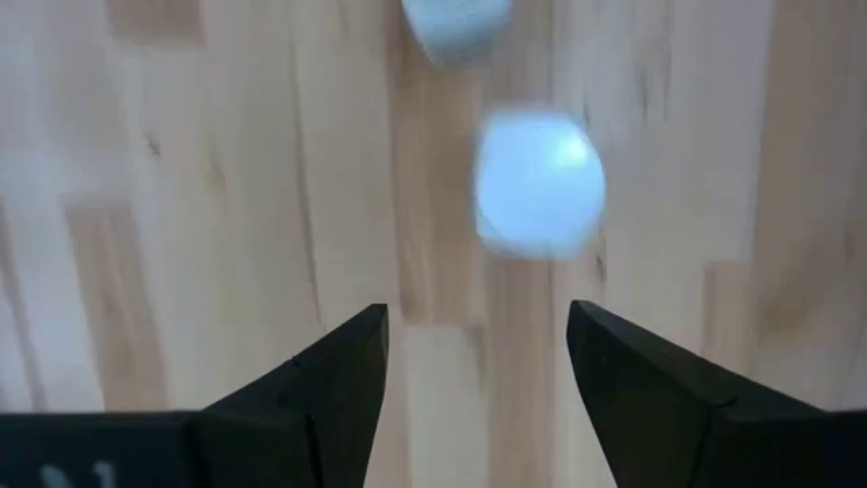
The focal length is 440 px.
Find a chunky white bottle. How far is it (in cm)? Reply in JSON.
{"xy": [539, 175], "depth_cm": 13.4}
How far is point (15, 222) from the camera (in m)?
0.235
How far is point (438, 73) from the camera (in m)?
0.211
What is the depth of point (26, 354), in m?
0.250
